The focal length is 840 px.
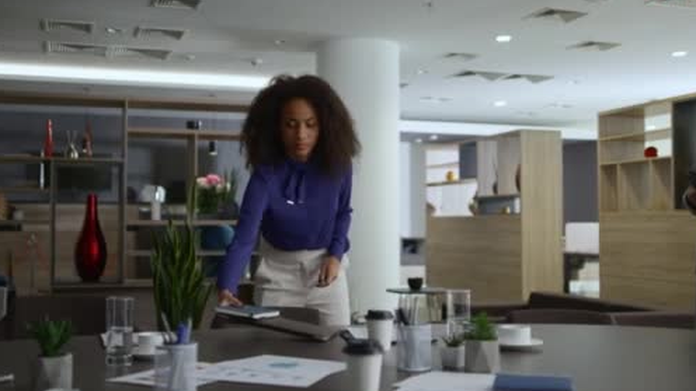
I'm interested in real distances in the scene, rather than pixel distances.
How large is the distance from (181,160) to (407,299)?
11214 millimetres

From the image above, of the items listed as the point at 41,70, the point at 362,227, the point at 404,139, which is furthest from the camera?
the point at 404,139

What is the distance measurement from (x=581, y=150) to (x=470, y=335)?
51.2 feet

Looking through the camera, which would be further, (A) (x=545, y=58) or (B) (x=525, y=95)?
(B) (x=525, y=95)

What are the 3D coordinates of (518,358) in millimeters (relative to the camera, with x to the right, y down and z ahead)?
(360, 343, 1771)

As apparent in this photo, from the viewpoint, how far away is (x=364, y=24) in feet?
25.1

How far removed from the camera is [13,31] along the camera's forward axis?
26.0ft

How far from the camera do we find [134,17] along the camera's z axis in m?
7.38

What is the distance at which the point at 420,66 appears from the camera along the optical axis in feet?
31.8

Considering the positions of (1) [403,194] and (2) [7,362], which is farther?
(1) [403,194]

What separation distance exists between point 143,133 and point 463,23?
3.05 m

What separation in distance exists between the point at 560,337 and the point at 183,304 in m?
0.94

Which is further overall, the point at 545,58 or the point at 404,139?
the point at 404,139

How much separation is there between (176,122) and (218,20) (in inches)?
219

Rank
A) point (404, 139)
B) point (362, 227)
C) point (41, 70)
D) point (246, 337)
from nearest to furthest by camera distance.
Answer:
point (246, 337) → point (362, 227) → point (41, 70) → point (404, 139)

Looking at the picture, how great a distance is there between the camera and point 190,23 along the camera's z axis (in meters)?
7.62

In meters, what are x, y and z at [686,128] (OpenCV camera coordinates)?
(2.89, -0.57, 7.10)

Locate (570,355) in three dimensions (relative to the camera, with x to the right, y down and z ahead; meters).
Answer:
(0.48, 0.34, 1.79)

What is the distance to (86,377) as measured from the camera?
154 centimetres

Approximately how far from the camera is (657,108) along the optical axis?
7566 mm

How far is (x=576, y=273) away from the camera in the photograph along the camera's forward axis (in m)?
10.8

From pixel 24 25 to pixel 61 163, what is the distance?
267cm

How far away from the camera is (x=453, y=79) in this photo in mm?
10522
